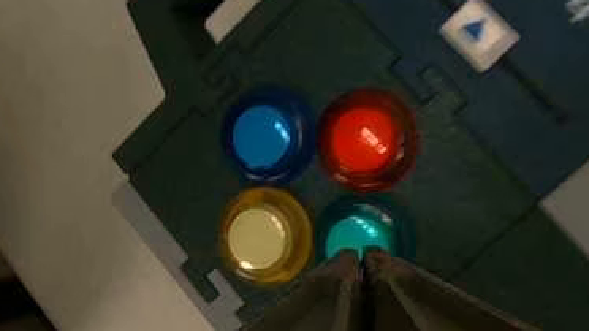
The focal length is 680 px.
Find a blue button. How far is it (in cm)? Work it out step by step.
Position in the image: (260, 138)
Endpoints: (262, 105), (262, 170)
Span in pixels = 170 − 105 = 65 px
Physical span ≈ 2.2 cm
Distance = focal length × physical span ÷ span in pixels = 680 × 2.2 ÷ 65 = 23.0 cm
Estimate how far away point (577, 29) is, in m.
0.208
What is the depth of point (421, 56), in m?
0.220
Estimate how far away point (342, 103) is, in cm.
22.2
